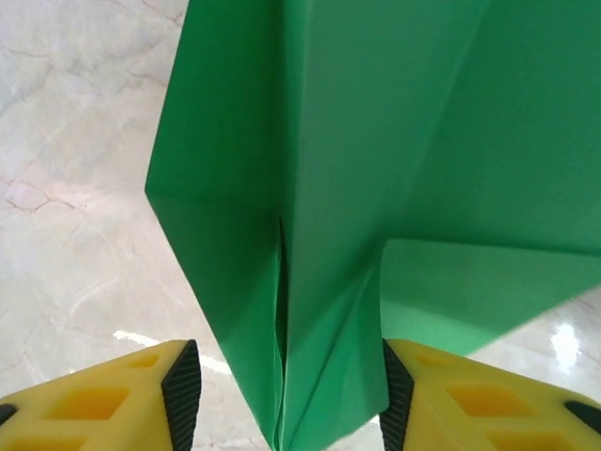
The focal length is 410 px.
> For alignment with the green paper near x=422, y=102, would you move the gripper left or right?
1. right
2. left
1
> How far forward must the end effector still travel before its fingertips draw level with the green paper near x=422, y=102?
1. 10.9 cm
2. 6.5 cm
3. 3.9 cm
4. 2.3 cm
4
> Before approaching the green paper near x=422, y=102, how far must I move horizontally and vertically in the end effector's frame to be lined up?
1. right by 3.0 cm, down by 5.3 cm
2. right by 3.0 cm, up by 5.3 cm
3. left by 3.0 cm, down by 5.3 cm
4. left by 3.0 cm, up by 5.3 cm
2
